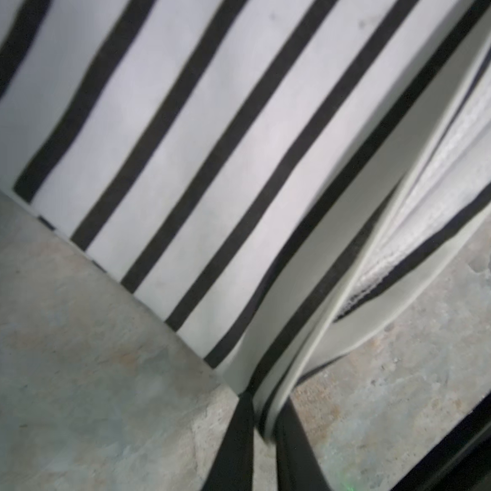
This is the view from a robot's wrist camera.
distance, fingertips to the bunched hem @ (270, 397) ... 0.3 inches
